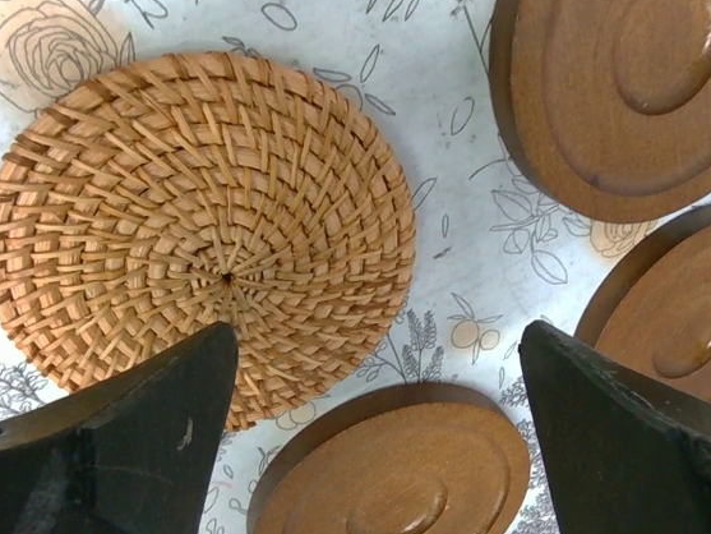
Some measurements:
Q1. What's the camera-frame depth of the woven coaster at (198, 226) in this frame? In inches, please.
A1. around 5.5 in

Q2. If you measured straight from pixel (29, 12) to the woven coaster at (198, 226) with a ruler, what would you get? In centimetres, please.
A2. around 5.6 cm

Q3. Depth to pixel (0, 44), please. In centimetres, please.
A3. around 11.5 cm

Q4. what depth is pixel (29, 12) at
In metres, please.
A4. around 0.114 m

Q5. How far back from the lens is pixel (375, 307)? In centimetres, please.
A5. around 16.6 cm

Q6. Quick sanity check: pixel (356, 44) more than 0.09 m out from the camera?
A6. yep

